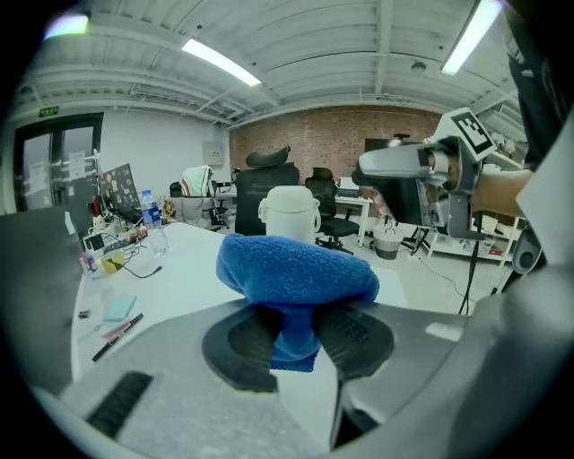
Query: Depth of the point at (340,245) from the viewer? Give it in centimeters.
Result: approx. 199.5 cm
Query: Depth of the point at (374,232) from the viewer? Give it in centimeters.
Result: approx. 182.9 cm
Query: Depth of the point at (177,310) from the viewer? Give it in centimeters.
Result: approx. 19.4 cm
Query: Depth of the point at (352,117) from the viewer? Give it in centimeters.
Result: approx. 201.6 cm
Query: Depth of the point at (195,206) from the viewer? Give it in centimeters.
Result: approx. 146.1 cm
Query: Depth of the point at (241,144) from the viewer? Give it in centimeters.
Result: approx. 310.2 cm
